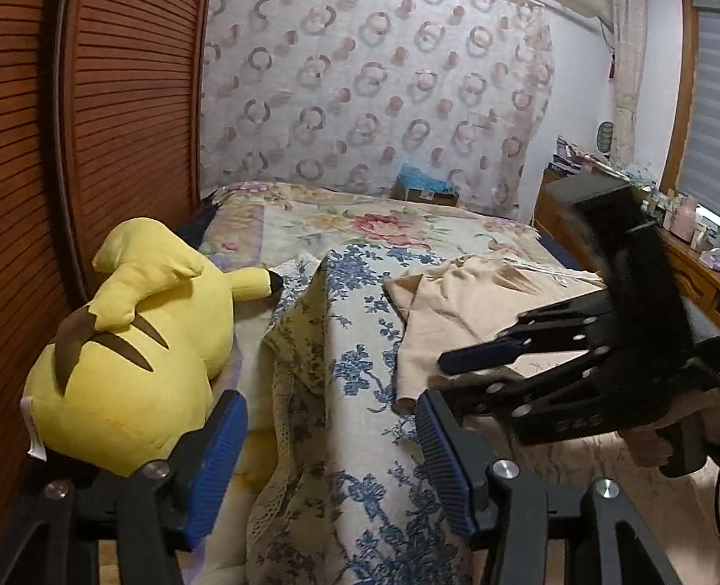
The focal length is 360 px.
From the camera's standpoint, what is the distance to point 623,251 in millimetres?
117

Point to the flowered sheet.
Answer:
(361,385)

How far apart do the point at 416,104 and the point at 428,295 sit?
78.25 inches

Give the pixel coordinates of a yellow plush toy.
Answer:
[130, 373]

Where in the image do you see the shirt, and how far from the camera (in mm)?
[461,291], 364 mm

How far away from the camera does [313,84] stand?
1.819 meters

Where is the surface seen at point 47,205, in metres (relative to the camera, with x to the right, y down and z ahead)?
(-0.521, -0.153, 0.429)

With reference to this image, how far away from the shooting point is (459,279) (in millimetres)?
383

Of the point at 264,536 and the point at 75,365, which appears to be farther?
the point at 264,536

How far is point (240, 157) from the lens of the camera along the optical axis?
1.988 m

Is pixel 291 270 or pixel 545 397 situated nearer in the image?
pixel 545 397

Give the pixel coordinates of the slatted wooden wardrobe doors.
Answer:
(12, 178)

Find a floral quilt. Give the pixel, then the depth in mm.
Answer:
[372, 226], 1296 mm

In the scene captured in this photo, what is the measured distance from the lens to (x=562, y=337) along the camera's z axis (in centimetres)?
20.4

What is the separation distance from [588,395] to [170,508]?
16.4 centimetres

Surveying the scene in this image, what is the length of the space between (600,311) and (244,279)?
1.840ft

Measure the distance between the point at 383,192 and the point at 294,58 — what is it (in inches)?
38.93

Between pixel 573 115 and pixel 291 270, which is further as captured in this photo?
pixel 573 115

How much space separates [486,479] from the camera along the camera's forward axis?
0.238ft

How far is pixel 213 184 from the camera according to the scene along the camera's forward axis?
2047mm

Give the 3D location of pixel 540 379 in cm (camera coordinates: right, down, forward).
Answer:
(9.2, 4.3, 16.3)

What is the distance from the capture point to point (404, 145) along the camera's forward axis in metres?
2.071
